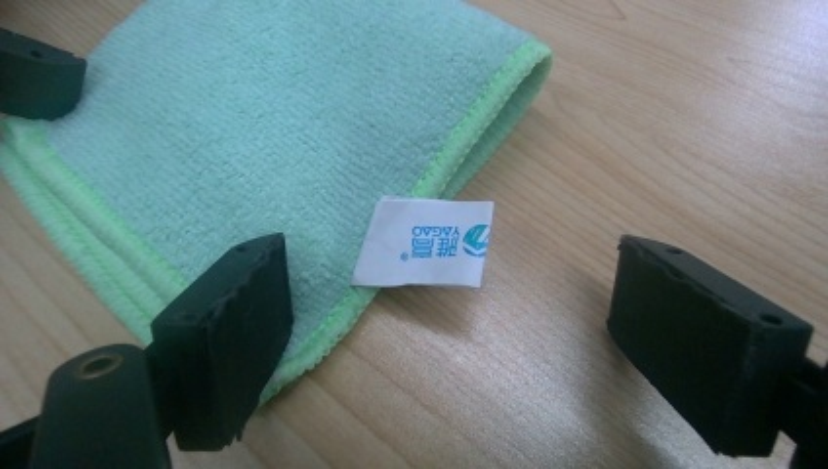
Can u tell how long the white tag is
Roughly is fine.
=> 26mm
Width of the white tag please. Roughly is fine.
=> 18mm
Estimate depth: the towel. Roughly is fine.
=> 106mm
